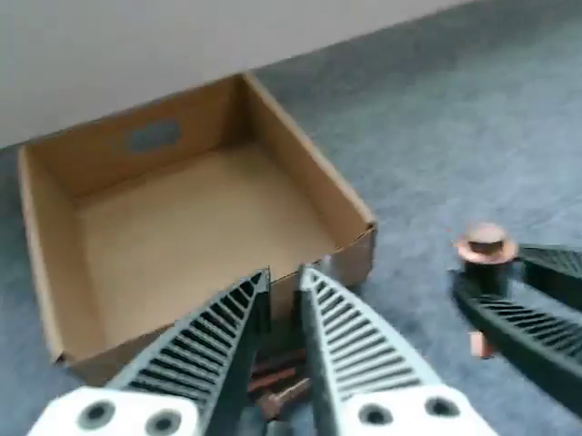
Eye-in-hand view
Q: Camera-to-spot at pixel (395, 219) range, in cm? Number only.
A: 31.5
Q: For this image, determine the depth of the spot at pixel (396, 374). I need it in cm. Number only.
A: 8.4
Q: The spot at pixel (345, 14) — depth, in cm? Number only.
A: 45.6
Q: Between the spot at pixel (356, 210) and the spot at pixel (112, 44), which is further from where the shot was taken?
A: spot at pixel (112, 44)
